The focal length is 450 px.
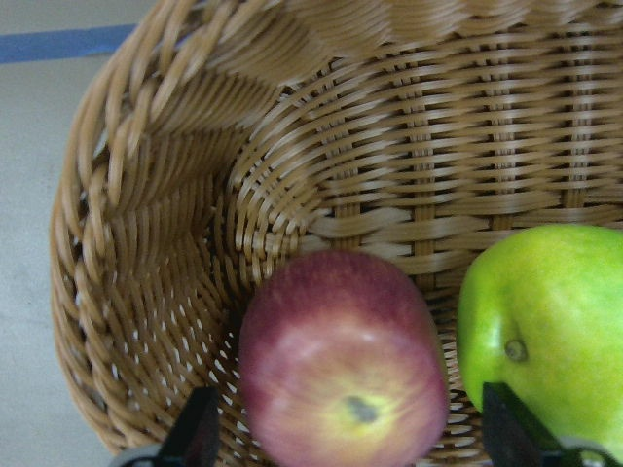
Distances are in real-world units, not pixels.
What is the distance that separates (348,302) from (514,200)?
0.094m

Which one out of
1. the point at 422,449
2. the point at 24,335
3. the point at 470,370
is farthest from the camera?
the point at 24,335

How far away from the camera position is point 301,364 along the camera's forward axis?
0.453 feet

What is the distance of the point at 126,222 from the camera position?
0.443ft

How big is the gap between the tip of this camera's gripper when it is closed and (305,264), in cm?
4.9

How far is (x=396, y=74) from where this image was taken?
17.2 cm

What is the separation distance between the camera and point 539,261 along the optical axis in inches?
5.78

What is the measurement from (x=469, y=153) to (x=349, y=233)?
0.059m

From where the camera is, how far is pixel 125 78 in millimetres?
110

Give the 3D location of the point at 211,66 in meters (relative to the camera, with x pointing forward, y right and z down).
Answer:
(0.121, -0.027, -0.045)

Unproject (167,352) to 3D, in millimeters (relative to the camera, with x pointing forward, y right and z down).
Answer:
(166, -53, 44)

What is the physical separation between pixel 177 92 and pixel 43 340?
0.154 m

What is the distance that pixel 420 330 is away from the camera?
14.4cm

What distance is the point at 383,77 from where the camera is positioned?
17.3cm

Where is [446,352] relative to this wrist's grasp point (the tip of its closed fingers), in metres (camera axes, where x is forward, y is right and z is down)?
(0.056, 0.051, -0.001)

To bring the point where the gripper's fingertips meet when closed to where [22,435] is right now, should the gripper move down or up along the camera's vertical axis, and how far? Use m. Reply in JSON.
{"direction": "down", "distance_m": 0.044}

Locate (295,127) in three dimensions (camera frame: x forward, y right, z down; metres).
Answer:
(0.177, -0.007, -0.041)

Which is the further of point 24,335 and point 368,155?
point 24,335

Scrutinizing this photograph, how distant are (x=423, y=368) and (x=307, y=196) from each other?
83mm

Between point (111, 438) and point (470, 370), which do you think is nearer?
point (111, 438)

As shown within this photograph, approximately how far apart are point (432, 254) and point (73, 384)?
14.3 centimetres

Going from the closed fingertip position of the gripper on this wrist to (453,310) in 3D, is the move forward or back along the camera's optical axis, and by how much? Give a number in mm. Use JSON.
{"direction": "forward", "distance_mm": 47}

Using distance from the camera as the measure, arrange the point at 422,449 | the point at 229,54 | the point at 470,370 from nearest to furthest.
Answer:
the point at 229,54, the point at 422,449, the point at 470,370

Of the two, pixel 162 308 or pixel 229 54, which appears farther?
pixel 162 308

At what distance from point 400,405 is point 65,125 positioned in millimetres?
160

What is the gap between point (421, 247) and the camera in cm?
19.6

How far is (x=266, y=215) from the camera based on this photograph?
0.188m
